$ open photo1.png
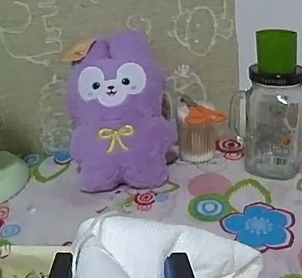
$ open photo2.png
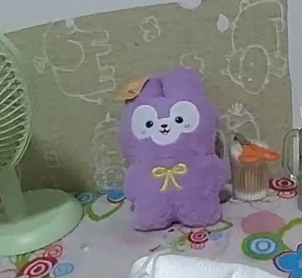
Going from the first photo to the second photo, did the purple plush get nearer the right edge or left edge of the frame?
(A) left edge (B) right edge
B
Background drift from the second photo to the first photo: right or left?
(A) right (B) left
B
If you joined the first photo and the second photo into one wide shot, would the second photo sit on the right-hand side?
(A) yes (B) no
B
